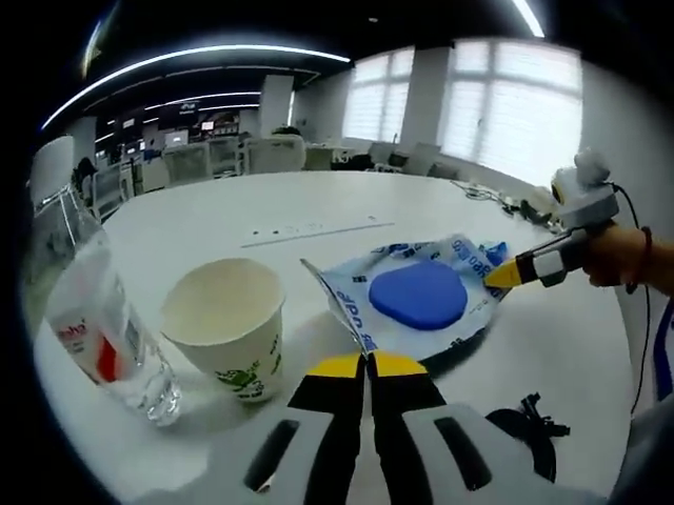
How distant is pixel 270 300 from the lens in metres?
0.113

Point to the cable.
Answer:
(532, 420)

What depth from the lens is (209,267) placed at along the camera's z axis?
0.115 metres

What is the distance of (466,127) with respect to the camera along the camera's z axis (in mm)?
2057

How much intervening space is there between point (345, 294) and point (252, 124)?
664.1cm

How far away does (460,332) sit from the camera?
0.175m

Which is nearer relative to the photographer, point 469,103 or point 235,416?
point 235,416

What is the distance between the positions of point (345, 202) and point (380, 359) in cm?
47.5

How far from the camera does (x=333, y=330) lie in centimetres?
19.3

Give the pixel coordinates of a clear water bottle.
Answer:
(95, 327)

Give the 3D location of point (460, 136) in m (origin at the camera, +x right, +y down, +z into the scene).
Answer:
(1.194, -1.456, 2.151)

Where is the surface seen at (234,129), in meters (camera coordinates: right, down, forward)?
(-3.413, -3.523, 4.601)

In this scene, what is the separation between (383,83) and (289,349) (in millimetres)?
4133

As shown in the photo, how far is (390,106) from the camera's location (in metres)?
2.979

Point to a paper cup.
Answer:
(224, 327)

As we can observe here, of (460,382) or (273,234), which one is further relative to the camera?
(273,234)

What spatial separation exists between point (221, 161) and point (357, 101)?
279.3 centimetres

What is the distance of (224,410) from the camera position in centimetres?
10.6

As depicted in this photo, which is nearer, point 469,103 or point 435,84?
point 469,103

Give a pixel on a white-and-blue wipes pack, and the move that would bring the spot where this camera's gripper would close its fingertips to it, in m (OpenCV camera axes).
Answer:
(421, 295), offset (0.059, -0.018, 0.071)

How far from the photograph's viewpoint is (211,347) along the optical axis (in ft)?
0.239
